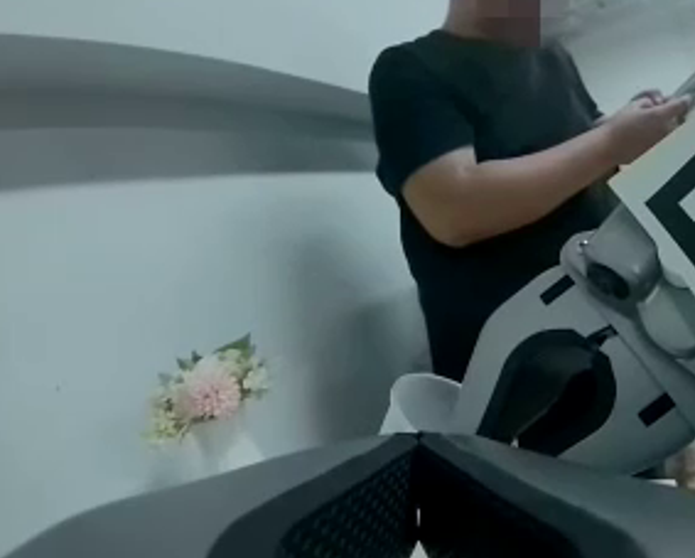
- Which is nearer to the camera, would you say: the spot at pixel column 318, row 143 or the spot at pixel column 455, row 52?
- Closer: the spot at pixel column 455, row 52
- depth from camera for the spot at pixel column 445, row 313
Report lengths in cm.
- The camera is 61.1 cm from the spot at pixel column 445, row 313.
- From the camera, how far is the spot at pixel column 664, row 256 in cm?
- It's about 9.0 cm away.
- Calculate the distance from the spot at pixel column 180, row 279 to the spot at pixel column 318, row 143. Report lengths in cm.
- Around 47.5 cm, point to point.
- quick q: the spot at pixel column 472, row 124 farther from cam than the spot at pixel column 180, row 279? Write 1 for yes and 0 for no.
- 0
